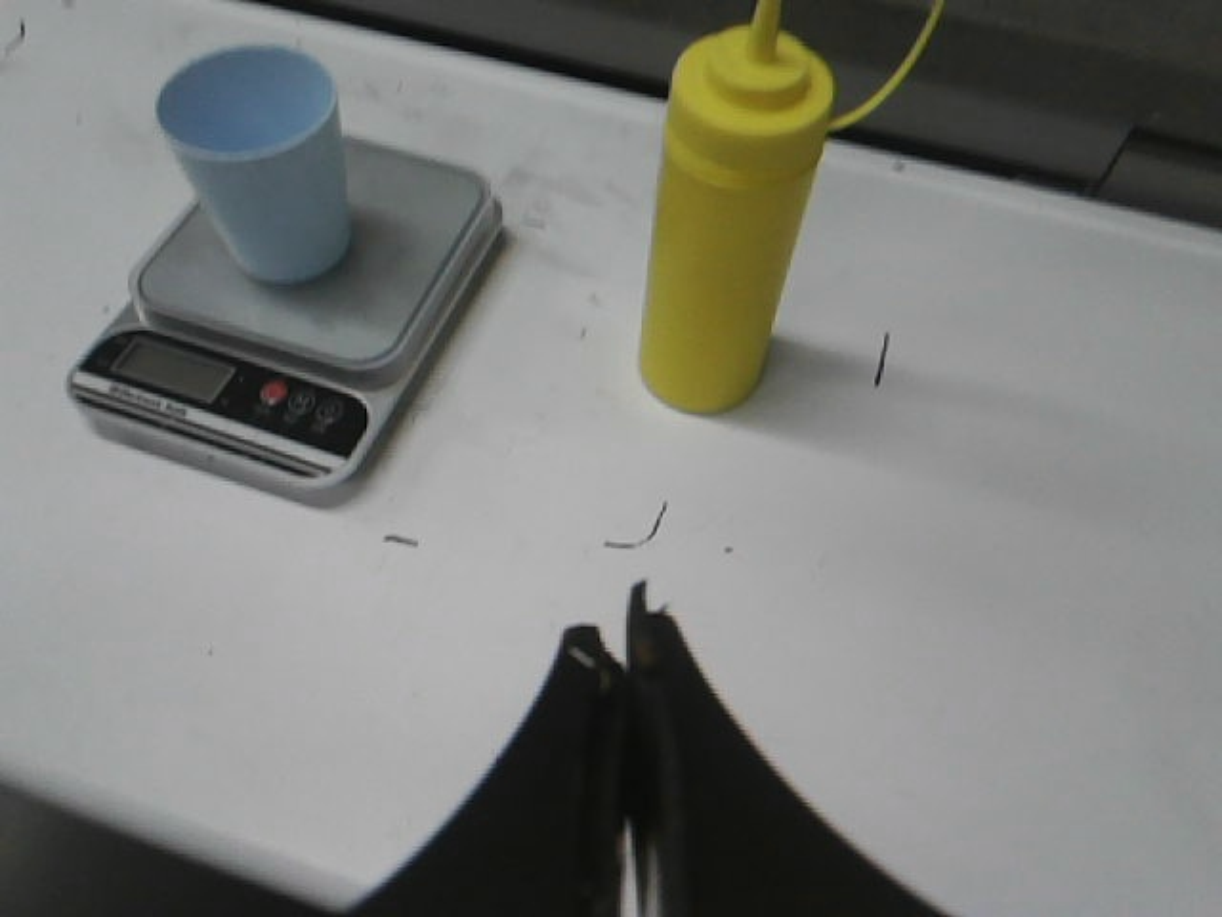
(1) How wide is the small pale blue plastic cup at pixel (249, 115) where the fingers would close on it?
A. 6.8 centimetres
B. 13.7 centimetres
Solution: A
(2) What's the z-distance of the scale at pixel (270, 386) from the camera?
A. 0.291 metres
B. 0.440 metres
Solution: B
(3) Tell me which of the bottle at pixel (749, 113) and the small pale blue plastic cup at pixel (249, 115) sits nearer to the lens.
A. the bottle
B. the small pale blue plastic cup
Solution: A
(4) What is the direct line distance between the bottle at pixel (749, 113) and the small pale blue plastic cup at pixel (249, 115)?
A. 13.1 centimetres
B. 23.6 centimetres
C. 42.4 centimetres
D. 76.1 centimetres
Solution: B
